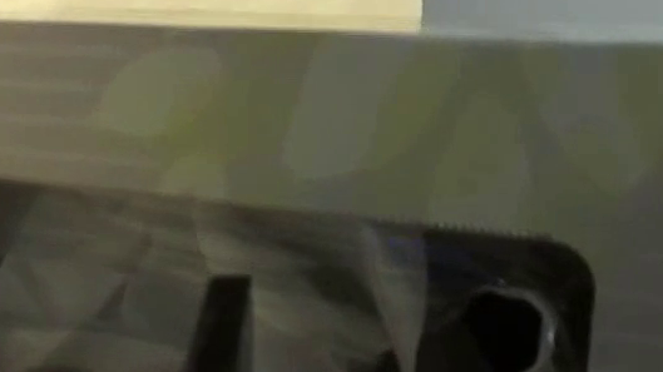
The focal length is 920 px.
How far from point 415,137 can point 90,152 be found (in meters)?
0.069

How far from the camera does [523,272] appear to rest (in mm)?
156

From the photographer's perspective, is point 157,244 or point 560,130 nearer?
point 560,130

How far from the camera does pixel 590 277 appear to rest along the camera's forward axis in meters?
0.152

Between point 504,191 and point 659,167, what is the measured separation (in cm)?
2.5

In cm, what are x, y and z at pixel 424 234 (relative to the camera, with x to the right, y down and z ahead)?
(1.6, 0.9, 16.2)

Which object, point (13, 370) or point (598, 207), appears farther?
point (13, 370)

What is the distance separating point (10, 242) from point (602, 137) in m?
0.132

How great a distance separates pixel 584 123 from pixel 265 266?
68 mm

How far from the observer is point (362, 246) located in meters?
0.168

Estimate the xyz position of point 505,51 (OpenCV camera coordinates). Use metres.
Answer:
(0.028, -0.022, 0.151)

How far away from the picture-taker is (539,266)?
0.506ft

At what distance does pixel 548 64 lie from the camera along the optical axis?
0.488 feet

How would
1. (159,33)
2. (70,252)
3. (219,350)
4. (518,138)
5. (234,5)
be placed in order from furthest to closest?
1. (234,5)
2. (70,252)
3. (159,33)
4. (518,138)
5. (219,350)

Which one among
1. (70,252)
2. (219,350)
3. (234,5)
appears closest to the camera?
(219,350)

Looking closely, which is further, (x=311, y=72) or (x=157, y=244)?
(x=157, y=244)

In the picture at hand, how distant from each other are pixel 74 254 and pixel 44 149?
2.5cm

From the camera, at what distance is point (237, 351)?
0.130 meters

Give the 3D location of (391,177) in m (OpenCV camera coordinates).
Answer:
(0.011, -0.001, 0.161)

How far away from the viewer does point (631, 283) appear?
14.9 centimetres

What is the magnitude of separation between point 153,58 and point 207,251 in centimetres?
4.0

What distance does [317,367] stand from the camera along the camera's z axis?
7.08 inches

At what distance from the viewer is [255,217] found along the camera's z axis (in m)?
0.175
